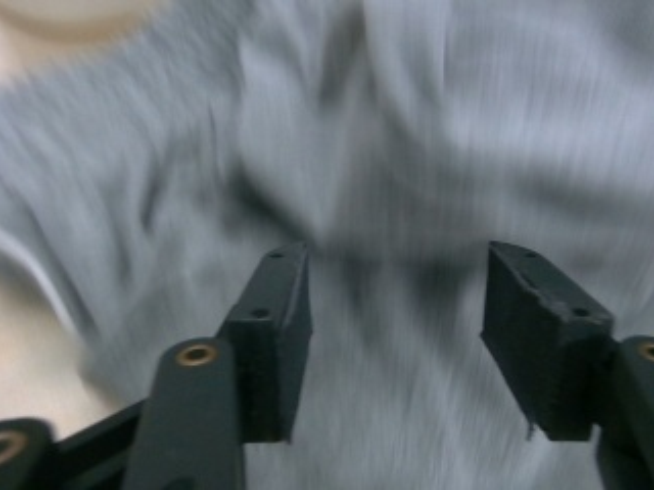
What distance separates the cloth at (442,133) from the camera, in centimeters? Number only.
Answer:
11.2
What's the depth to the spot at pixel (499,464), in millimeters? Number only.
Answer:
137
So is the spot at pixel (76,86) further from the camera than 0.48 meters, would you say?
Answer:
no
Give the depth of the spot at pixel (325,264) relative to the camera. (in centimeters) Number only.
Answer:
16.2
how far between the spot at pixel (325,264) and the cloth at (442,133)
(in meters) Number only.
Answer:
0.068
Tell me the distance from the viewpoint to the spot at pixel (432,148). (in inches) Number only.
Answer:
4.4
